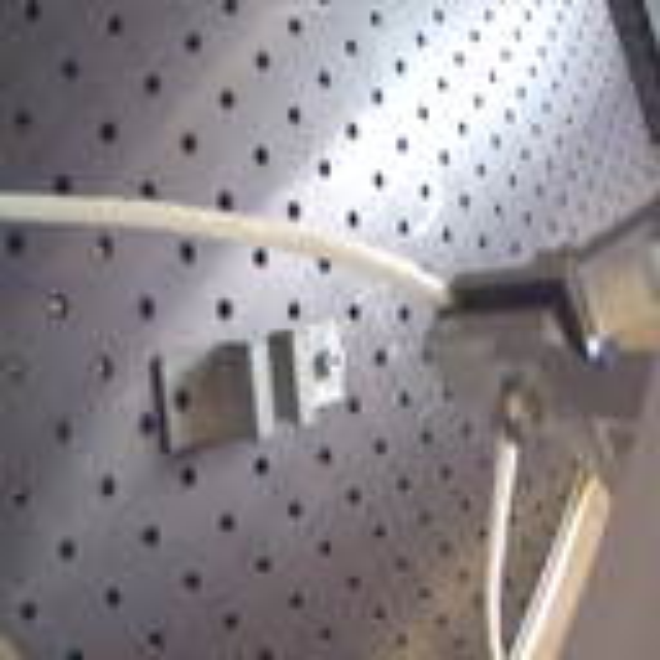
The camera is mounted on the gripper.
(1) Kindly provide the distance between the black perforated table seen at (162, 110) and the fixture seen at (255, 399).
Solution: 9.7 centimeters
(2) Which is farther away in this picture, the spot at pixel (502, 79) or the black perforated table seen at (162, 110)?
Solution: the spot at pixel (502, 79)
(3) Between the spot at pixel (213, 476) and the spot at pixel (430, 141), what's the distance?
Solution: 18.4 centimeters
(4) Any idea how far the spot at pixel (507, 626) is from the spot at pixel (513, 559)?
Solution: 3.8 centimeters
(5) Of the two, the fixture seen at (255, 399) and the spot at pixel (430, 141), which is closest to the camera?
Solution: the fixture seen at (255, 399)
